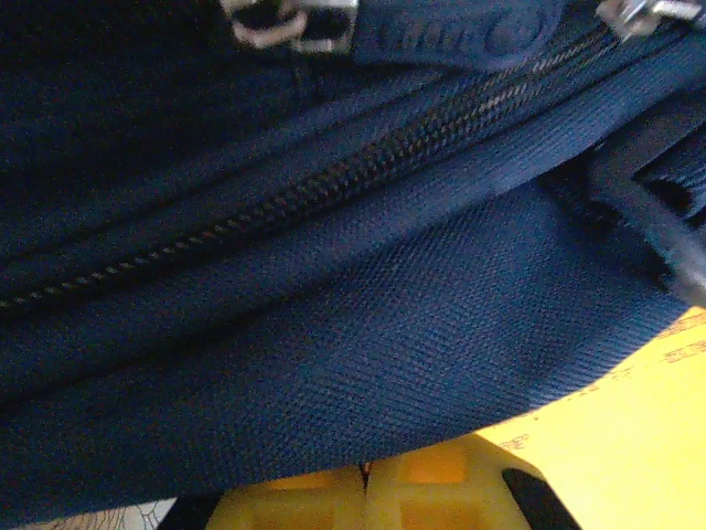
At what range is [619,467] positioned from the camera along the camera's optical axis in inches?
4.41

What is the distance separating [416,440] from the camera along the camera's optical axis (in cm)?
6.7

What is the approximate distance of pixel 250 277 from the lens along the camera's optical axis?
70 mm

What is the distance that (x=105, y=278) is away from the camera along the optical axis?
0.068 metres

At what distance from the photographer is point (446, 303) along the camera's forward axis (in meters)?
0.069

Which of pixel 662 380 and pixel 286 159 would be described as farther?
pixel 662 380

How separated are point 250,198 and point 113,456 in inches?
1.82

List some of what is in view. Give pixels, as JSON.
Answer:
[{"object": "closed zipper", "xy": [332, 182]}]

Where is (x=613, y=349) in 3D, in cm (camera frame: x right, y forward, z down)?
(4.6, 7.6, 1.5)

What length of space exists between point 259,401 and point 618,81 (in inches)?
3.12

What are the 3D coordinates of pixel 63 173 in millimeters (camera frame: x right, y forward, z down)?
(-46, 67, -14)

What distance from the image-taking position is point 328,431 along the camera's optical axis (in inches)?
2.50

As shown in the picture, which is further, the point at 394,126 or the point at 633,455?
the point at 633,455

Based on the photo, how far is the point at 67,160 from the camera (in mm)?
67

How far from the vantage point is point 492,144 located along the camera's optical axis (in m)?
0.071
